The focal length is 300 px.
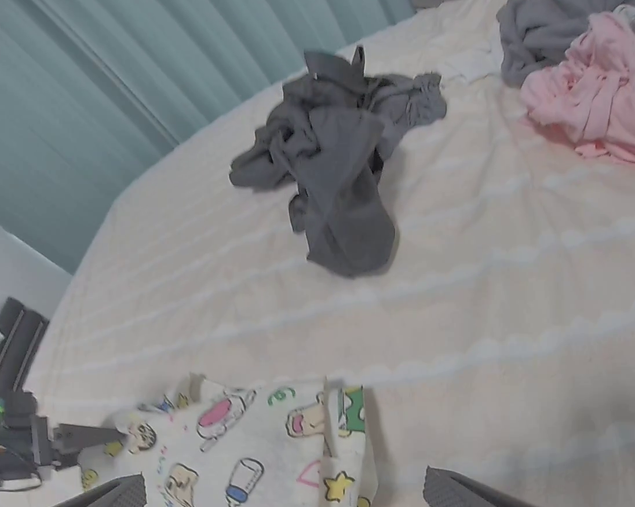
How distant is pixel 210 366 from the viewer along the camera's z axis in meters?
0.314

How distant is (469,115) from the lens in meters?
0.414

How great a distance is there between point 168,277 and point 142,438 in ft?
1.115

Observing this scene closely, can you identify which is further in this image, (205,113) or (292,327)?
(205,113)

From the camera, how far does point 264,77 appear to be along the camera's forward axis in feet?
4.509

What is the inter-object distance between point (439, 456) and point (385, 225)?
20.9 centimetres

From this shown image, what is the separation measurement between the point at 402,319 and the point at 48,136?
2118 mm

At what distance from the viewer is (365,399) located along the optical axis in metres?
0.216

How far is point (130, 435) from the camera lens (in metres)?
0.225

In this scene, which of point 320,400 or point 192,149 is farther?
point 192,149

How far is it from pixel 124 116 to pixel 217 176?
116.3 cm

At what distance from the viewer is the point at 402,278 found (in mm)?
277

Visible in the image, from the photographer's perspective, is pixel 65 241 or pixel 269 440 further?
pixel 65 241

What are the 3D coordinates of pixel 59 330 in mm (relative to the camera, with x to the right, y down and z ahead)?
(-788, 195, 699)

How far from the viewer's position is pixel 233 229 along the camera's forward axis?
492 mm

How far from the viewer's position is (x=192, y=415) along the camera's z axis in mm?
211

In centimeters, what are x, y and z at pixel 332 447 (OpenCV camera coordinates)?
(1.3, 12.9, 17.6)

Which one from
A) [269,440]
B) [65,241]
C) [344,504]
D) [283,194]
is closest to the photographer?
[344,504]

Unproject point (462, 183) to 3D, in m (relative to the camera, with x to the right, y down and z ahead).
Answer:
(0.158, -0.081, 0.323)

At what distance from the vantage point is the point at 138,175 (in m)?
1.654

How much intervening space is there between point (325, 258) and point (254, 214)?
0.240m

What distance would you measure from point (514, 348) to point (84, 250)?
2.699m

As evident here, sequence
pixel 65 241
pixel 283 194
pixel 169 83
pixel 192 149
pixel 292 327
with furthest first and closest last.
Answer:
pixel 65 241 > pixel 169 83 > pixel 192 149 > pixel 283 194 > pixel 292 327
